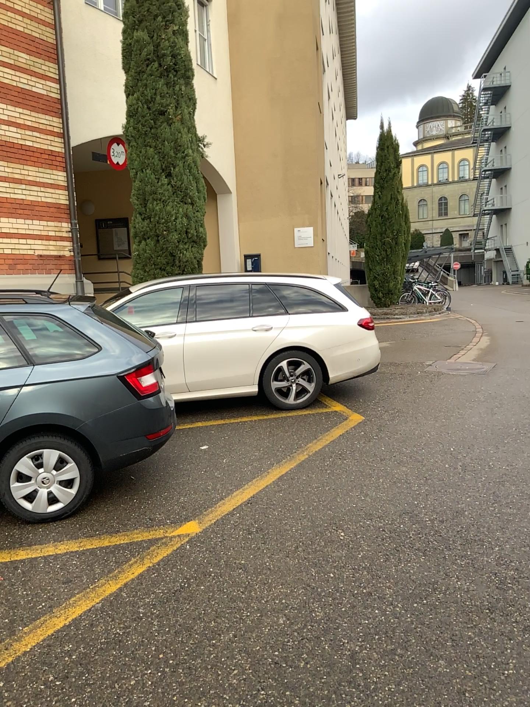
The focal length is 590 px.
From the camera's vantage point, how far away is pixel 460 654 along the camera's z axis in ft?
7.91

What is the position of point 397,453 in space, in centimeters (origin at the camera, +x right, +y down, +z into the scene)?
(108, 86, 473)

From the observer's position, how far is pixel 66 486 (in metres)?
3.80

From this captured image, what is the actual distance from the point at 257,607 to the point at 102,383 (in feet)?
5.82

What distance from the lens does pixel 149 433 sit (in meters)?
4.11

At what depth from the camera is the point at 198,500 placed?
159 inches

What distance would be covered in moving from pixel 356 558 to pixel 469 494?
1173mm

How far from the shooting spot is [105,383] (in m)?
3.84

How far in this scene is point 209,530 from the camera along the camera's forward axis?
11.8 ft

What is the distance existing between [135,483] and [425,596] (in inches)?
93.1

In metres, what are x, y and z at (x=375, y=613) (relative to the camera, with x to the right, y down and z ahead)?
(0.51, 1.23, 2.70)

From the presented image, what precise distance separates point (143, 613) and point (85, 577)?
19.6 inches

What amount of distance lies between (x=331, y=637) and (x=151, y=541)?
4.41 ft

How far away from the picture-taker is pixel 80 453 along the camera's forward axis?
12.5ft

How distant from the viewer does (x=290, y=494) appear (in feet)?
13.4

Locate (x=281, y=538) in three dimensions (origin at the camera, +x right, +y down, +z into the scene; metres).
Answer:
(0.10, 1.13, 3.45)

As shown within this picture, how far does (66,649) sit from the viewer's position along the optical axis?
2535 millimetres
